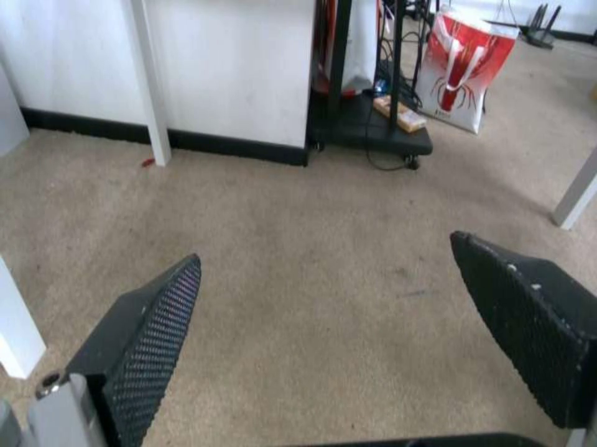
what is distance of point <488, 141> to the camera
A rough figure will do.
121 cm
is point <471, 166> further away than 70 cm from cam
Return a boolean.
true
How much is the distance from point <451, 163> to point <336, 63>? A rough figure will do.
50 cm
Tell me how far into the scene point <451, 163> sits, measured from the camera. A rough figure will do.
108 cm
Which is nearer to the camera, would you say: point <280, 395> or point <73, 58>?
point <280, 395>
